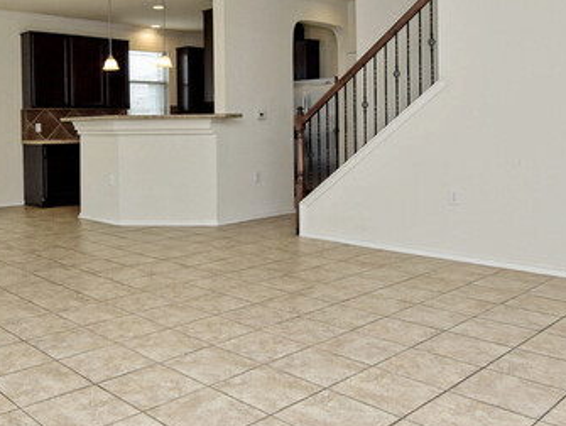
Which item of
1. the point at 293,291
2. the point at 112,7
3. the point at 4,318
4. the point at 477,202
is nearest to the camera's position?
the point at 4,318

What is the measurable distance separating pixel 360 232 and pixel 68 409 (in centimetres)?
369

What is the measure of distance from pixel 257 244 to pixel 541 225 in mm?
2266

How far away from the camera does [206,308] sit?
372cm

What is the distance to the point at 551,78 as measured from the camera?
456 cm

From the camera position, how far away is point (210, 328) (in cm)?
337

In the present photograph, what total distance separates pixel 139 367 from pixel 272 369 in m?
0.61

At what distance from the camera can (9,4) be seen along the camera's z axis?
7.30 meters

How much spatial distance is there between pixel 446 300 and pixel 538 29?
206 centimetres

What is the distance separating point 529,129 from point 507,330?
5.80ft

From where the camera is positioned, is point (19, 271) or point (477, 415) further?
point (19, 271)

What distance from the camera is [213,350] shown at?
306 centimetres

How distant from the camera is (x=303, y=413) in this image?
8.17ft

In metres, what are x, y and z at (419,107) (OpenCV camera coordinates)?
(1.08, -0.87, 5.13)

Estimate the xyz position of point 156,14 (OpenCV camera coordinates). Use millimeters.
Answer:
(-1878, -2965, 8658)

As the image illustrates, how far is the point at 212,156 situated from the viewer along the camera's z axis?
6.59 meters

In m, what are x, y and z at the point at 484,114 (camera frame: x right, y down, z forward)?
(1.49, -0.77, 4.86)

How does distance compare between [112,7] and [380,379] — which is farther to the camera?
[112,7]

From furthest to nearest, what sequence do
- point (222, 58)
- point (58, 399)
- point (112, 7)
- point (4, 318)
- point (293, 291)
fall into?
point (112, 7) > point (222, 58) > point (293, 291) > point (4, 318) > point (58, 399)

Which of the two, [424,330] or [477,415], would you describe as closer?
[477,415]

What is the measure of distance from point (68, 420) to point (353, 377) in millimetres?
1224

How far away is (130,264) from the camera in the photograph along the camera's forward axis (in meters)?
4.80

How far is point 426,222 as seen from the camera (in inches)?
208
